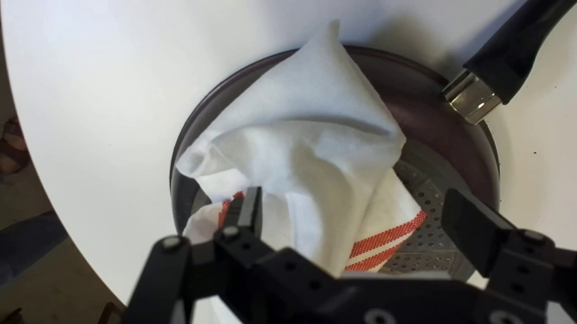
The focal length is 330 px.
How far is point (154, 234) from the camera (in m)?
0.37
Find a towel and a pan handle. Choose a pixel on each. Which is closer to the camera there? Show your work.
Towel: pixel (303, 140), depth ≈ 18.9 cm
Pan handle: pixel (485, 86), depth ≈ 22.2 cm
Compare the depths: 18.9 < 22.2
Closer to the camera: towel
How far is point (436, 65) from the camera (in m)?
0.27
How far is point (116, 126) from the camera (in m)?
0.31
